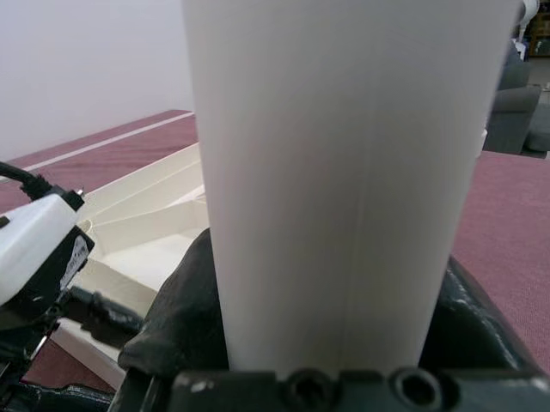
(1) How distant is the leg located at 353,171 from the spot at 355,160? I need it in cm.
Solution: 0.2
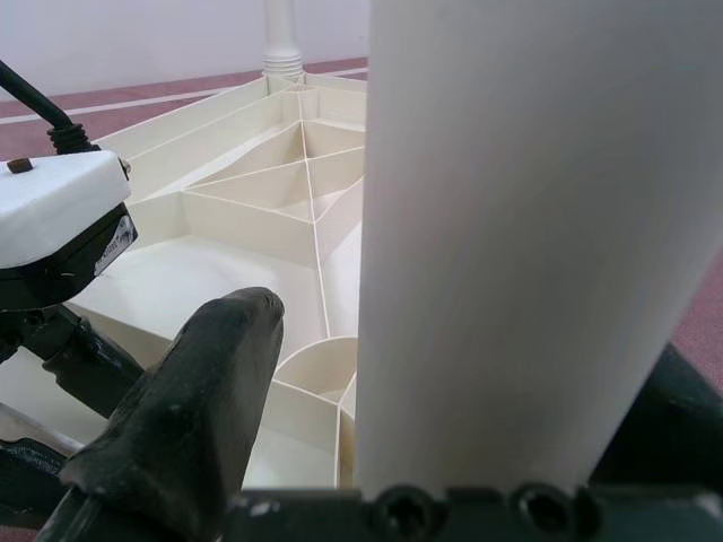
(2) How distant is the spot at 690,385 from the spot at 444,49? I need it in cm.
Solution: 6.0
